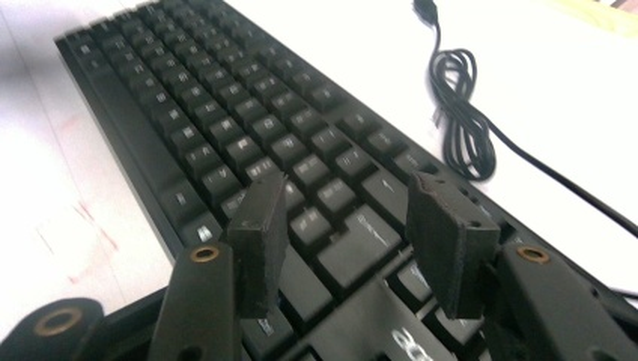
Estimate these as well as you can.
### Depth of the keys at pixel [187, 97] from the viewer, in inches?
I'd estimate 7.7 in.

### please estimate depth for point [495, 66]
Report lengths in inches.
That's 9.6 in.

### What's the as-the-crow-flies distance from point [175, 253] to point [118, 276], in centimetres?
The distance is about 3.5 cm.

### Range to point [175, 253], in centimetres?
Close to 14.3 cm.

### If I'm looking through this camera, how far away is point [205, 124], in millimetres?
About 182 mm.

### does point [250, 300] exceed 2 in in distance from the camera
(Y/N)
Y.

